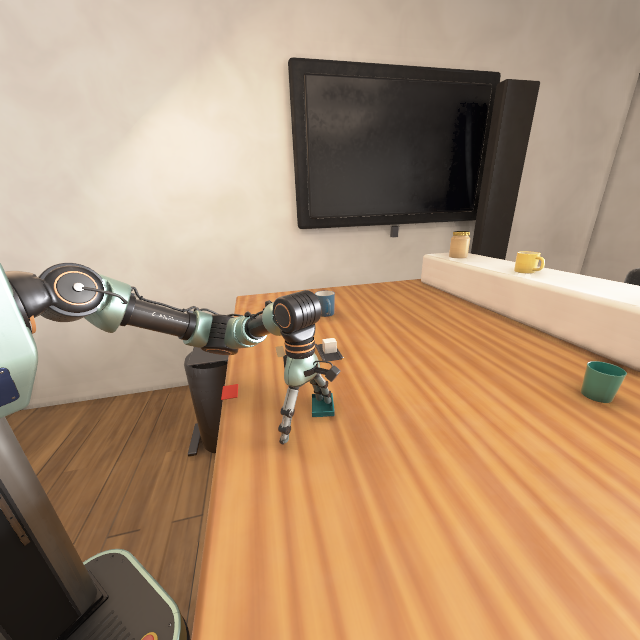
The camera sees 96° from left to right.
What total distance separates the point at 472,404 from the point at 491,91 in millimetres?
2354

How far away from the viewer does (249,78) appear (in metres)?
1.714

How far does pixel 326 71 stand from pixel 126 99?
116.6 centimetres

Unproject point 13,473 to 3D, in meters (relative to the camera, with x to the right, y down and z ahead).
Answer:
(-0.662, 0.331, 0.619)

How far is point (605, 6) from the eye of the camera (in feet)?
6.673

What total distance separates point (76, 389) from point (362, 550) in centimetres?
253.5

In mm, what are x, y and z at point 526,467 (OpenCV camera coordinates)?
(363, 259, 504)

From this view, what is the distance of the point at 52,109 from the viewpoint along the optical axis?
5.133 feet

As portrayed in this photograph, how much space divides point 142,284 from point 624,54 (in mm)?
3965

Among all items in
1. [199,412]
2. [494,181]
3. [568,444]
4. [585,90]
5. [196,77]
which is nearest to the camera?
[568,444]

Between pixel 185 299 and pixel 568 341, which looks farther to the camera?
pixel 185 299

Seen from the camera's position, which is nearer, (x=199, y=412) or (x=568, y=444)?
(x=568, y=444)

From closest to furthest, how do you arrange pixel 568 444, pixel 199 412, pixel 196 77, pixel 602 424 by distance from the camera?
pixel 568 444 < pixel 602 424 < pixel 199 412 < pixel 196 77

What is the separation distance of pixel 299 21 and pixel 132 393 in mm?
2724

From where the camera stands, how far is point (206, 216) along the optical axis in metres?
1.915

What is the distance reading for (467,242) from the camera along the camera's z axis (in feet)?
4.749

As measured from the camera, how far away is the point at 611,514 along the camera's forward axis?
0.424 meters

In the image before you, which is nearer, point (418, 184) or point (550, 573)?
point (550, 573)

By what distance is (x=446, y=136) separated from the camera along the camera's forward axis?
200.3cm

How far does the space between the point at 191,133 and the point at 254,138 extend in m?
0.374

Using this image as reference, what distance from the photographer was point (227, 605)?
341 mm

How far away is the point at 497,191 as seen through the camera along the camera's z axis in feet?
6.472

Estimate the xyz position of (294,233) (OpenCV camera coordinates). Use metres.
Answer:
(-0.185, -0.628, 2.084)
